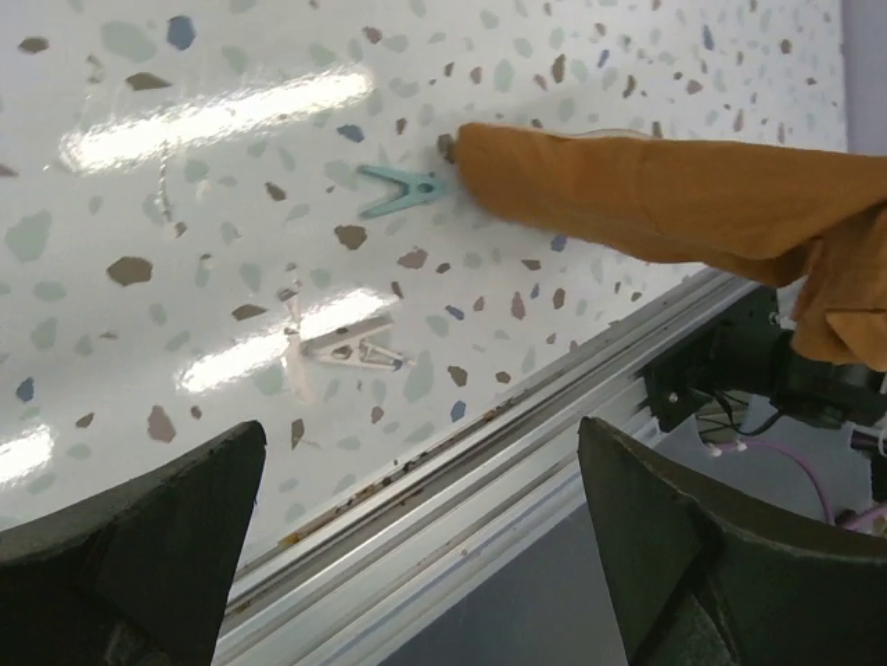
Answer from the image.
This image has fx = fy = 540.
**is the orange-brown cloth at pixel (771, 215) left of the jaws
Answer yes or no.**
no

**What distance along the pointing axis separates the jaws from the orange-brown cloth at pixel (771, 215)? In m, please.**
0.105 m

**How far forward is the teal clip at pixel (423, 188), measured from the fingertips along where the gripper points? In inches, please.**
8.5 in

